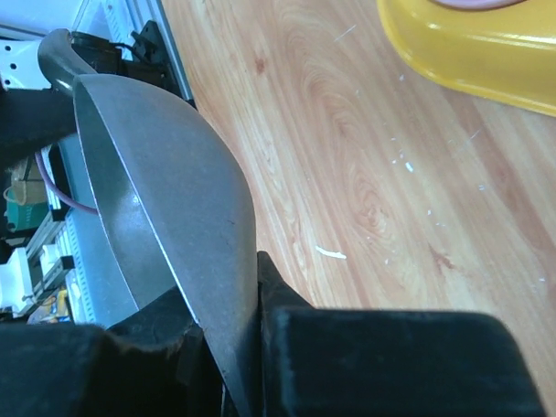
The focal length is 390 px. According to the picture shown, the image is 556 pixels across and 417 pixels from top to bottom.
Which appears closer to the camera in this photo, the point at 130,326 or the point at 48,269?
the point at 130,326

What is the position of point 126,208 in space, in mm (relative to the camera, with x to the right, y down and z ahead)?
(-68, 0, 172)

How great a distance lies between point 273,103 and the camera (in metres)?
0.407

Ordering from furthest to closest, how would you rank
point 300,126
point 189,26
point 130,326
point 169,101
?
point 189,26, point 300,126, point 169,101, point 130,326

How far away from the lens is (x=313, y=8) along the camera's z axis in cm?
36.7

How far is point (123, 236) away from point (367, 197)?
224 millimetres

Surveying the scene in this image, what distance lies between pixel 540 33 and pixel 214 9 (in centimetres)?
35.9

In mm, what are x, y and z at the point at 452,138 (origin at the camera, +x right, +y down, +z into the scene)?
(126, -51, 291)

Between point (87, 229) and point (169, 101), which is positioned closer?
point (169, 101)

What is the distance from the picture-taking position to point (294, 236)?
39.7 cm

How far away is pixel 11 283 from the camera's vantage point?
988 millimetres

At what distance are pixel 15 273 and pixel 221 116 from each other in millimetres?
864

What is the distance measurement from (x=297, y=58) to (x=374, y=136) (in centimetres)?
11.7

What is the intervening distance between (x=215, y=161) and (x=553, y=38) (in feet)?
0.678

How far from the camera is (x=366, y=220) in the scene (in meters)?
0.342

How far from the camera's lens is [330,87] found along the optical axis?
1.176 ft

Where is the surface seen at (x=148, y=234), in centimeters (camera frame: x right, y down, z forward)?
(-5.7, 1.1, 16.9)

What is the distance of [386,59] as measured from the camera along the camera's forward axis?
0.322 meters

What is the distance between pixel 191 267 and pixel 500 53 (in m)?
0.237

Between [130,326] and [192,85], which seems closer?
[130,326]

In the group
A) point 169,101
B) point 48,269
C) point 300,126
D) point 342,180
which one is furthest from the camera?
point 48,269

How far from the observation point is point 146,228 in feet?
0.559

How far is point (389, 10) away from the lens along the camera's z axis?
304 mm
